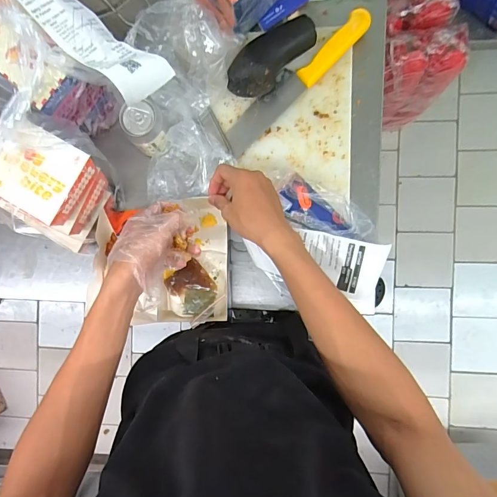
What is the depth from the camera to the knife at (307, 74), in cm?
57.8
